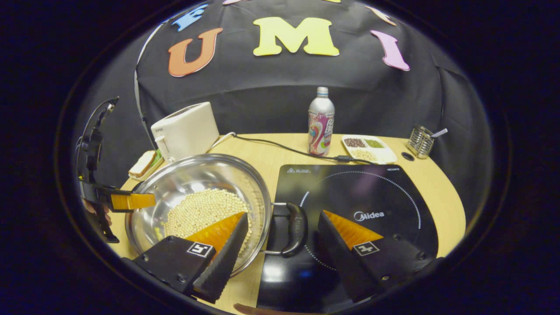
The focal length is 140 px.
**Find the distance between pixel <274, 55> and the camera.**
Roughly 41.4 cm from the viewpoint.

**Pick the nearer of pixel <238, 93> and pixel <264, 129>.**
Going with pixel <238, 93>.

**How far into the scene is pixel <188, 200>, counting from the camera?**
Close to 22.8 cm.

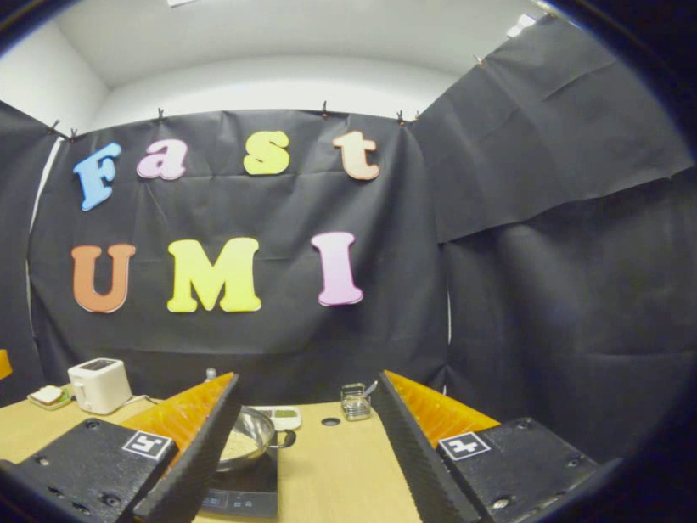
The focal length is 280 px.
**Find the distance between pixel <88, 334> and the camera.**
Roughly 67.7 cm from the viewpoint.

**Pick the nearer of pixel <103, 177> and pixel <411, 91>.**
Going with pixel <103, 177>.

**How far into the scene is pixel <283, 263>, counting from the camera?**
Close to 99.4 cm.

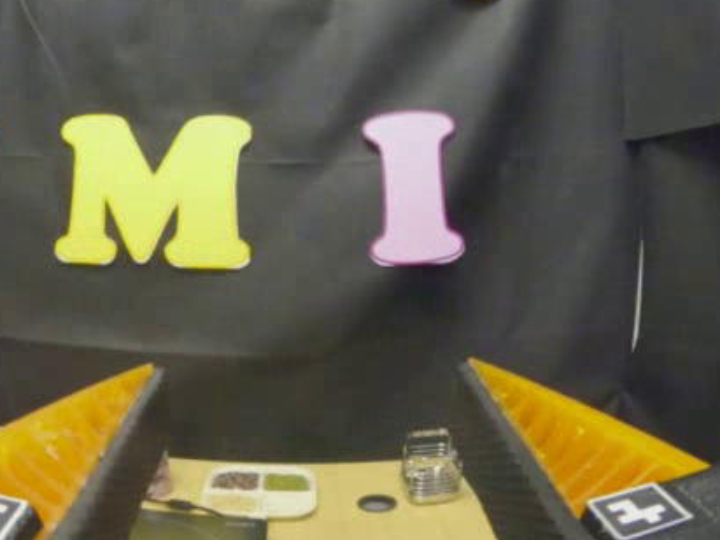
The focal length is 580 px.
**Find the distance between pixel <295, 156> and the camera.**
Roughly 97.8 cm from the viewpoint.

**How far into the scene is pixel <289, 369>, counting from the camera?**
Close to 98.7 cm.

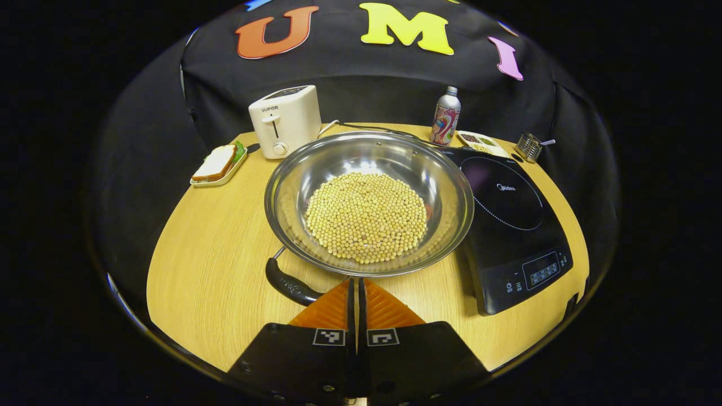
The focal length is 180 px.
**Find the distance between pixel <330, 185> and the camera.**
Roughly 29.7 cm from the viewpoint.

**How far into the scene is pixel <417, 77>, counting from the camera?**
Close to 45.5 cm.

